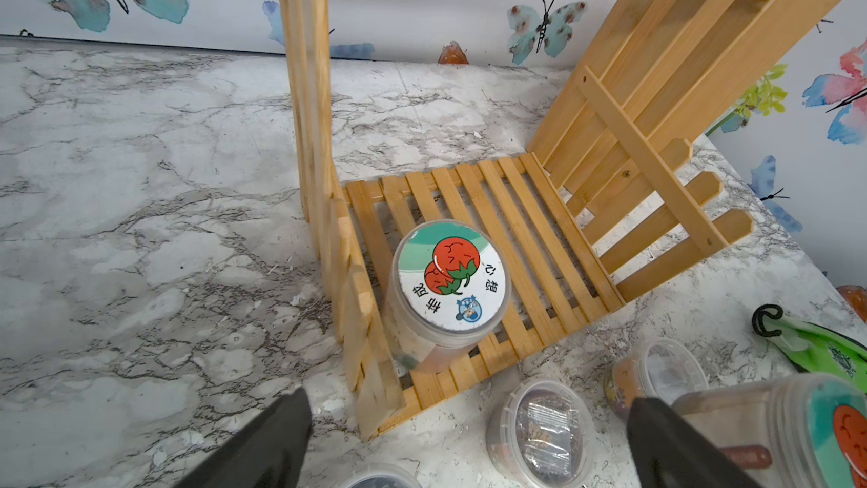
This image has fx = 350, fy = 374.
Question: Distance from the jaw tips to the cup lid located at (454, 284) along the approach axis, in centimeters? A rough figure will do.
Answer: 12 centimeters

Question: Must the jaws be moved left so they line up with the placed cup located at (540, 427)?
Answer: No

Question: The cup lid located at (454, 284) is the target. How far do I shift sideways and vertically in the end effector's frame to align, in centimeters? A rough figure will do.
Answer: Left: 1 centimeter, down: 5 centimeters

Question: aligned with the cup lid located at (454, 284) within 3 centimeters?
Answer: No

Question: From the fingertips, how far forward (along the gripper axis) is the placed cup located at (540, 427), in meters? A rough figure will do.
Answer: 0.09 meters

